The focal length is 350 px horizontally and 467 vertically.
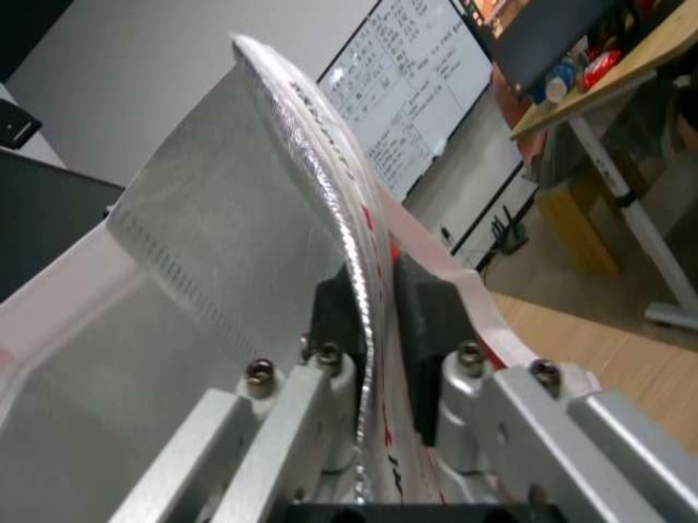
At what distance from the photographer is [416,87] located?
257.4 centimetres

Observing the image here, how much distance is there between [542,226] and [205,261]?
9.493ft

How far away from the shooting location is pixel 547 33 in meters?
1.015

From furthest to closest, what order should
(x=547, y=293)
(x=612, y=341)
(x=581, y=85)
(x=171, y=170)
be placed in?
(x=547, y=293) > (x=581, y=85) > (x=612, y=341) > (x=171, y=170)

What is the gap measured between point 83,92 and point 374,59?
205.6 centimetres

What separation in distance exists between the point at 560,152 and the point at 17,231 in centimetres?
191.4

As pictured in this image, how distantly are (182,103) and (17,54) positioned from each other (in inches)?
42.44

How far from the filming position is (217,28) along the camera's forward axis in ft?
8.285

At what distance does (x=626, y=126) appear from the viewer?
117.1cm

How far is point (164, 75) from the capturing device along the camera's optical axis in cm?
250.8

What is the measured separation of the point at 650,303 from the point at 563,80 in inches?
32.83

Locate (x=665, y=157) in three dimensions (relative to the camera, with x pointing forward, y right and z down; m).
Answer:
(1.197, 1.081, -0.271)

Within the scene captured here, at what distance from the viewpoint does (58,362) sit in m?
0.177

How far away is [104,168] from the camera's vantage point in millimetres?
2508

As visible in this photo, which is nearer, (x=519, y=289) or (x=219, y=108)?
(x=219, y=108)

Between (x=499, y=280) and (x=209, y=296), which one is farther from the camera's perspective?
(x=499, y=280)

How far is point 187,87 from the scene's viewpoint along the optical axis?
2.528m

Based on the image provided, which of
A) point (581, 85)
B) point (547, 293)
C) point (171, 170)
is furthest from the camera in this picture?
point (547, 293)

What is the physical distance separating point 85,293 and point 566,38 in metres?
1.221

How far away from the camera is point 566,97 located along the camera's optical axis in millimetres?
1090

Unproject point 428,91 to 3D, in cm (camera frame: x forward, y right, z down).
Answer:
(258.5, 57.6, -94.0)

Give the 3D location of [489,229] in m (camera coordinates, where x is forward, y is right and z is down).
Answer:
(2.959, 1.169, -0.209)

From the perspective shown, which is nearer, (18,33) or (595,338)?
(595,338)
